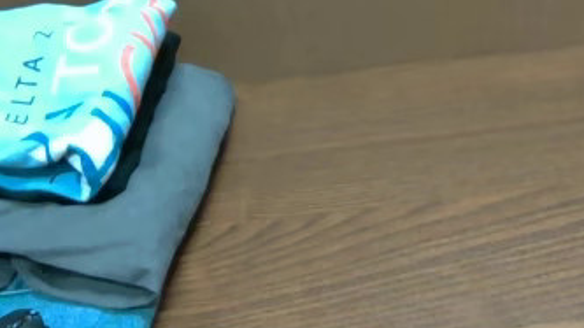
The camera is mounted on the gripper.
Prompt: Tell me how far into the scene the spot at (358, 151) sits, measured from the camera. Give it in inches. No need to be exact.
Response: 19 inches.

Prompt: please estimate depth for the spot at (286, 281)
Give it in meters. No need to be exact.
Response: 0.35 meters.

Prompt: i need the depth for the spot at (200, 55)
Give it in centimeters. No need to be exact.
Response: 60 centimeters.

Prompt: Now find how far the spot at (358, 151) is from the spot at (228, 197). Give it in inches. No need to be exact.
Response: 4 inches.

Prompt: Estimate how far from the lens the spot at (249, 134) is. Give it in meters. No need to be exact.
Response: 0.52 meters.

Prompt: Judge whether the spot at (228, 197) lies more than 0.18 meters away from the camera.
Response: Yes.

